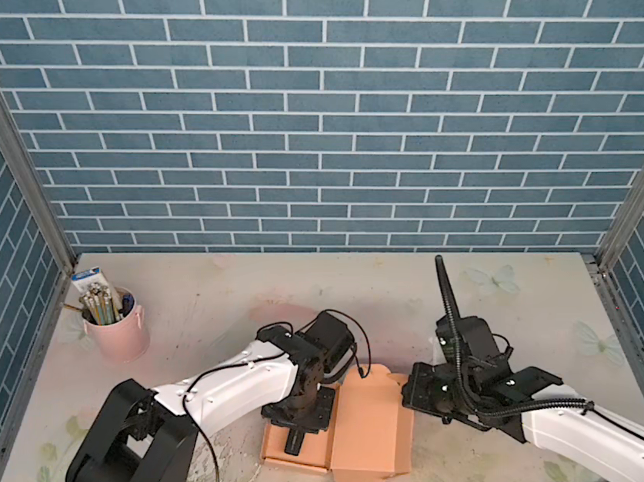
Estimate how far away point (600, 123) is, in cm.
102.5
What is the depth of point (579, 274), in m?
1.227
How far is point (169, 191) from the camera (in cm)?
114.0
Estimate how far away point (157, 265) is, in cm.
122.5
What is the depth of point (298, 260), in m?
1.239
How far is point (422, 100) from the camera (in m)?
0.987
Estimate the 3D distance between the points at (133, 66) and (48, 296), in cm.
53.9
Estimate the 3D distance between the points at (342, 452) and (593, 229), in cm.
75.4
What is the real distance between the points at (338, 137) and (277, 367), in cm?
56.2
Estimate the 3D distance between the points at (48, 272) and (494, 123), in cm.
94.7
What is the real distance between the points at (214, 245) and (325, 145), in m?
0.351
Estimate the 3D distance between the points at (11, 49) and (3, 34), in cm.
2.4
